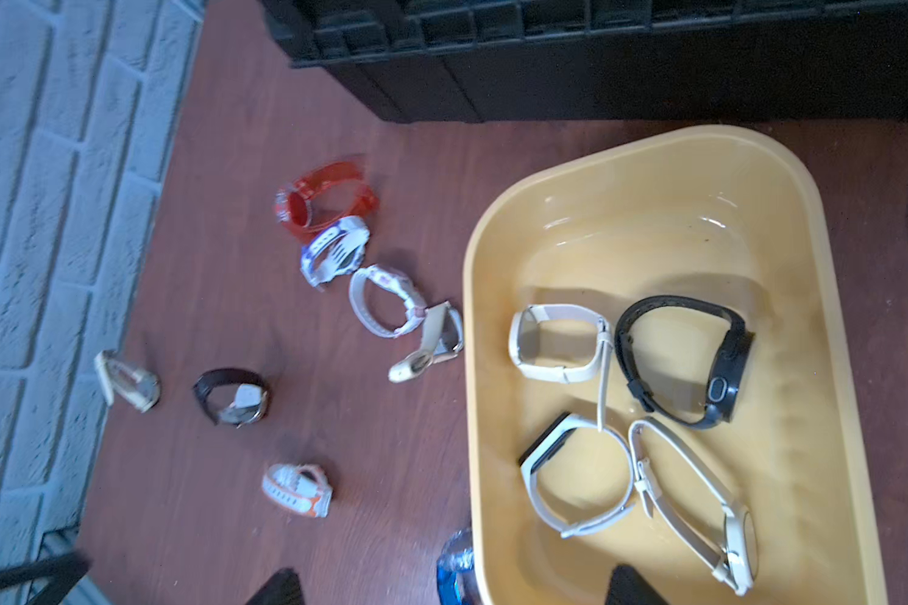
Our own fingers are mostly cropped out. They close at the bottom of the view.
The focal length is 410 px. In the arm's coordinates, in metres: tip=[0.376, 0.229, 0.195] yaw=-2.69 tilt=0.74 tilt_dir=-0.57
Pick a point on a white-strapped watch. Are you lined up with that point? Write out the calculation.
White-strapped watch: pixel (730, 559)
Where the gripper would land, going straight down: (587, 489)
Gap right in the image: about 0.073 m
Gap up in the image: about -0.026 m
Image right, in the arm's axes = (cos(yaw), sin(yaw)) = (cos(-2.69), sin(-2.69)) = (-0.900, -0.436)
Image up, in the arm's axes = (-sin(yaw), cos(yaw)) = (0.436, -0.900)
Move = gap right * image right + gap up * image up = 0.073 * (-0.900, -0.436) + (-0.026) * (0.436, -0.900) = (-0.077, -0.008) m
Goal = tip + move = (0.376, 0.229) + (-0.077, -0.008) = (0.299, 0.221) m
Length of the move = sqrt((-0.077)^2 + (-0.008)^2) = 0.077 m
Lined up (within 0.02 m)? 0.077 >= 0.02, so no
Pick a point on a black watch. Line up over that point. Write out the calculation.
Black watch: pixel (723, 384)
Where the gripper would land, going straight down: (587, 489)
Gap right in the image: about 0.073 m
Gap up in the image: about 0.056 m
Image right, in the arm's axes = (cos(yaw), sin(yaw)) = (cos(-2.69), sin(-2.69)) = (-0.900, -0.436)
Image up, in the arm's axes = (-sin(yaw), cos(yaw)) = (0.436, -0.900)
Move = gap right * image right + gap up * image up = 0.073 * (-0.900, -0.436) + 0.056 * (0.436, -0.900) = (-0.041, -0.082) m
Goal = tip + move = (0.376, 0.229) + (-0.041, -0.082) = (0.335, 0.147) m
Length of the move = sqrt((-0.041)^2 + (-0.082)^2) = 0.092 m
Lined up before the move (within 0.02 m)? 0.092 >= 0.02, so no
